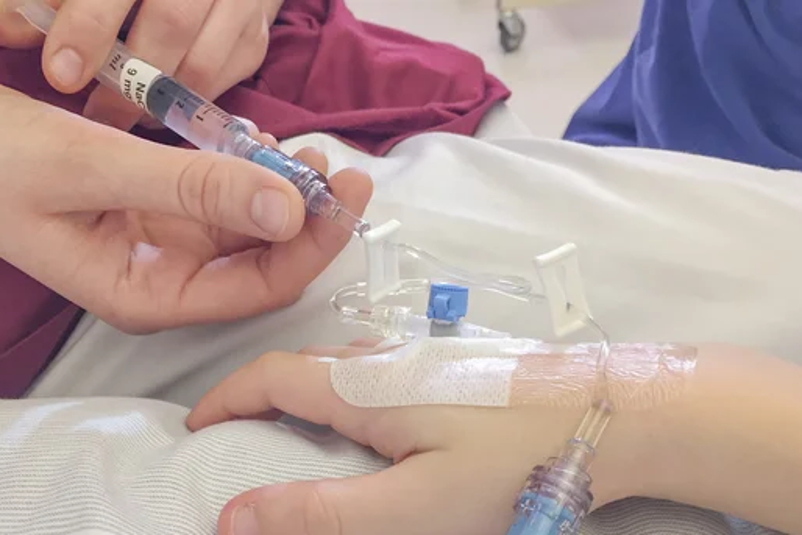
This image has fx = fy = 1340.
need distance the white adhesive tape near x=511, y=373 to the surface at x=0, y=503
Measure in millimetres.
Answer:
123 mm
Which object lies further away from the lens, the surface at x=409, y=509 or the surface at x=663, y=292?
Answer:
The surface at x=663, y=292
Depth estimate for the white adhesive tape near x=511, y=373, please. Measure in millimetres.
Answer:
321 mm
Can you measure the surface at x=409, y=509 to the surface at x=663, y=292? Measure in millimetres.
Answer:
98 mm
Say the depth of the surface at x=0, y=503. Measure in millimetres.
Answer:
307 mm
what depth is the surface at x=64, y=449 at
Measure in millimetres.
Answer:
321 mm
